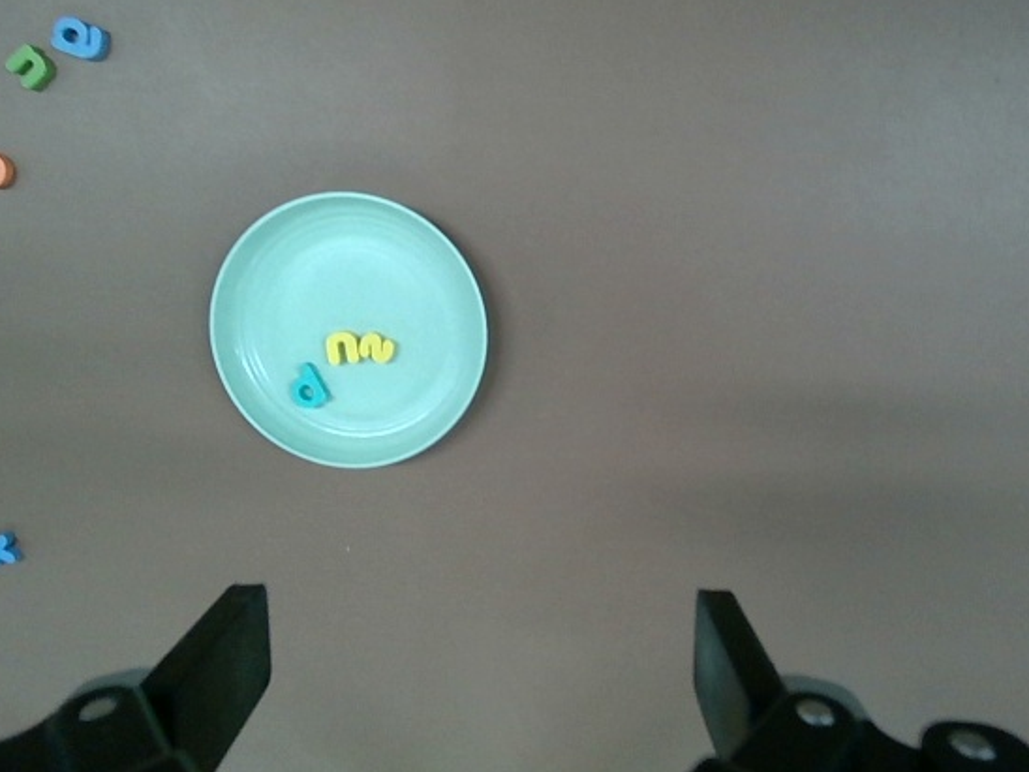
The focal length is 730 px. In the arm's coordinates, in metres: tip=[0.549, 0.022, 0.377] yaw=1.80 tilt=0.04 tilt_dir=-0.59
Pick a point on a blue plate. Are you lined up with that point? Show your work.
Blue plate: pixel (340, 262)
Going straight down, the gripper lands at: (532, 348)
Error right in the image ≈ -0.138 m
Error up in the image ≈ 0.065 m
Image right, in the arm's axes = (cos(yaw), sin(yaw)) = (cos(1.80), sin(1.80)) = (-0.227, 0.974)
Image up, in the arm's axes = (-sin(yaw), cos(yaw)) = (-0.974, -0.227)
Move = error right · image right + error up · image up = -0.138 · (-0.227, 0.974) + 0.065 · (-0.974, -0.227) = (-0.032, -0.149) m
Target = tip + move = (0.549, 0.022) + (-0.032, -0.149) = (0.517, -0.127) m
Distance to move = √((-0.032)² + (-0.149)²) = 0.152 m
Lined up (within 0.02 m)? 0.152 ≥ 0.02, so no
